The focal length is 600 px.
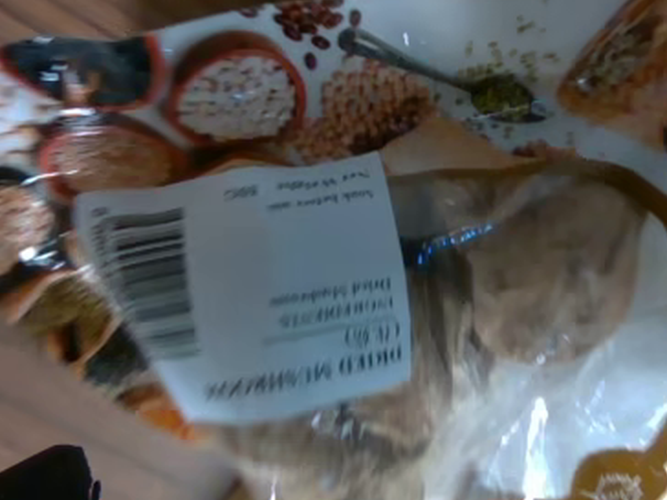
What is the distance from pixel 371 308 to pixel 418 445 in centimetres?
3.4

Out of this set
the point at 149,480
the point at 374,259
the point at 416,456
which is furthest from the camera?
the point at 149,480

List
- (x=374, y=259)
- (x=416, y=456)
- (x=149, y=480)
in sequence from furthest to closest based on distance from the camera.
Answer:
(x=149, y=480)
(x=416, y=456)
(x=374, y=259)

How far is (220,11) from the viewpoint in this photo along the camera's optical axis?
5.14 inches

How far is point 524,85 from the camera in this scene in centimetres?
9.6

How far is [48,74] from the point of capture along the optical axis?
0.09 m

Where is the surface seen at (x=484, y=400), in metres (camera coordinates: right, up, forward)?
(0.031, -0.031, 0.120)

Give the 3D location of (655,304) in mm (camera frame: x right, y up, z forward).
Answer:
(66, -11, 116)

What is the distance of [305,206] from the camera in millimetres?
91

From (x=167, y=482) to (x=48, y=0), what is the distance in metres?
0.12

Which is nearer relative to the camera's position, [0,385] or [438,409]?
[438,409]

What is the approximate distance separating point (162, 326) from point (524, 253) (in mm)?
60

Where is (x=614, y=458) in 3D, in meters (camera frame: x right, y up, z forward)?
(0.065, -0.049, 0.132)

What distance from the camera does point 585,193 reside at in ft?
0.32

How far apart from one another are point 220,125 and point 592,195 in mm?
62

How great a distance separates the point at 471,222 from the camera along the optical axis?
9.8cm

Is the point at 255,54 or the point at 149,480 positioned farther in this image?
the point at 149,480

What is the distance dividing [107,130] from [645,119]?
8.8 cm

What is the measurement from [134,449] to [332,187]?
4.28 inches

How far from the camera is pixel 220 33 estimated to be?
93mm

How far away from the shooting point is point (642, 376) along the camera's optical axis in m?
0.12

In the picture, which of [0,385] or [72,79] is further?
[0,385]

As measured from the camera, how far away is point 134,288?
9.3 cm
